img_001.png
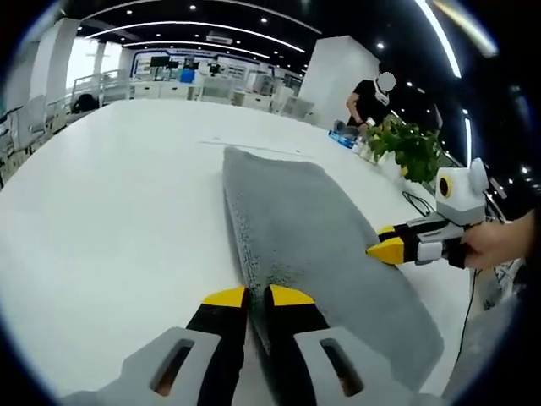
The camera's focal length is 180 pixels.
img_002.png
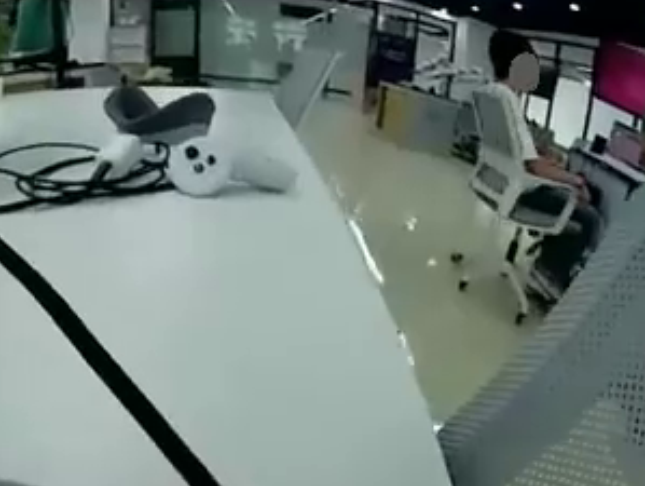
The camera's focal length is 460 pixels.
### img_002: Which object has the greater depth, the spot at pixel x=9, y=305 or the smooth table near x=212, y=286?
The smooth table near x=212, y=286.

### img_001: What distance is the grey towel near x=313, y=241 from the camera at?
~0.5 feet.

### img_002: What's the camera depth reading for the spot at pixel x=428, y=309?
~7.1 feet.

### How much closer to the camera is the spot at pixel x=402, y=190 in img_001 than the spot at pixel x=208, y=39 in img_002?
17.1 feet.

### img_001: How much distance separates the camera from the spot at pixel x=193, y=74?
~7.6 feet.

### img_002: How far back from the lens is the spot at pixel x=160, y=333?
~0.8 feet.

